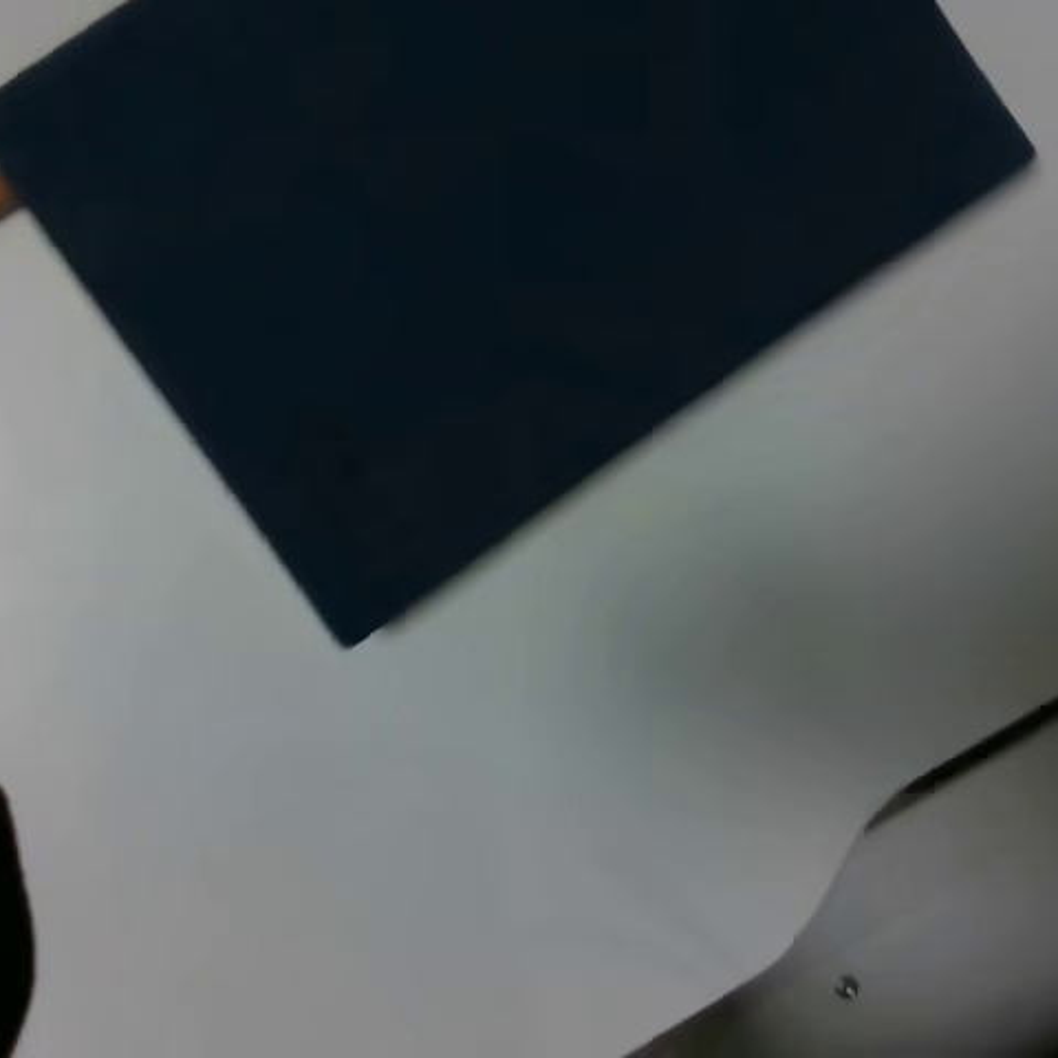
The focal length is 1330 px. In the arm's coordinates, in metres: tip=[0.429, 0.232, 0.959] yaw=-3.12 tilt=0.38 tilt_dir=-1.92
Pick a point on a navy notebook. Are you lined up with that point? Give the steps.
Navy notebook: pixel (488, 267)
Spot straight below the gripper: (411, 616)
Gap right in the picture ~ 0.020 m
Gap up in the picture ~ 0.087 m
Picture right, in the arm's axes = (cos(yaw), sin(yaw)) = (cos(-3.12), sin(-3.12)) = (-1.000, -0.022)
Picture up, in the arm's axes = (-sin(yaw), cos(yaw)) = (0.022, -1.000)
Move = gap right * picture right + gap up * picture up = 0.020 * (-1.000, -0.022) + 0.087 * (0.022, -1.000) = (-0.018, -0.087) m
Target = tip + move = (0.429, 0.232) + (-0.018, -0.087) = (0.411, 0.145) m
Length of the move = sqrt((-0.018)**2 + (-0.087)**2) = 0.089 m
Lined up (within 0.02 m)? 0.089 >= 0.02, so no
